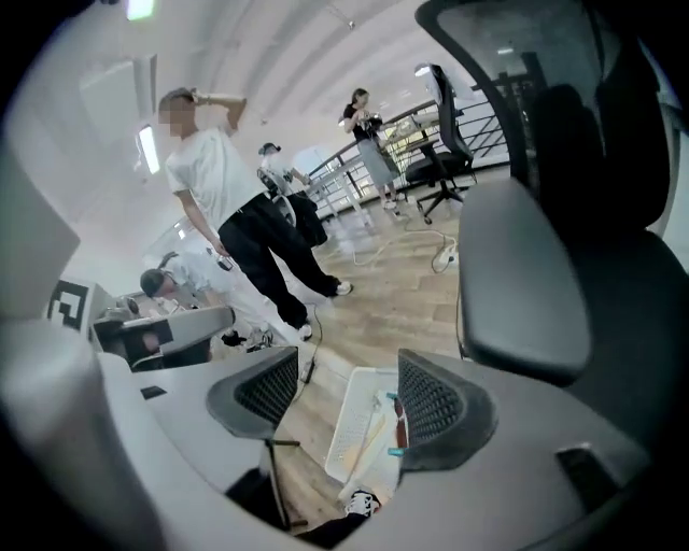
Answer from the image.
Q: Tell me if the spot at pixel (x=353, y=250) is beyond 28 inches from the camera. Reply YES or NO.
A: YES
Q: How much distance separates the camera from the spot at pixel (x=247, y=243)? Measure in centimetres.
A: 78.2 centimetres
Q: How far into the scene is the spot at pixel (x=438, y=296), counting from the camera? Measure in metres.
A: 0.785 metres
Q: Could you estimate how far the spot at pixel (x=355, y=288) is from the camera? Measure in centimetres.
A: 120.4 centimetres
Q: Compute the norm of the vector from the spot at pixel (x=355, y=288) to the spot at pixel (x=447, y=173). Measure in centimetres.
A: 111.1 centimetres
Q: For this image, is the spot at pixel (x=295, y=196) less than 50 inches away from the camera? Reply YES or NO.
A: NO
